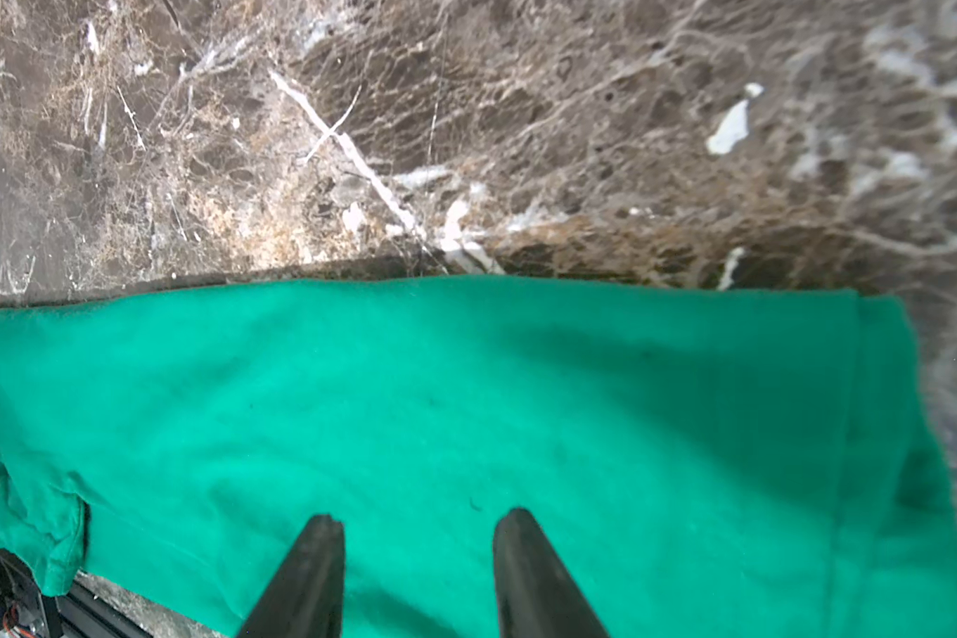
The gripper's remaining advance to be level with the green cloth at [709, 440] is 22 mm.
In the photo, the green cloth at [709, 440] is found to the right of the gripper.
To line the gripper up with the green cloth at [709, 440] in its own frame, it must move 3 mm up.
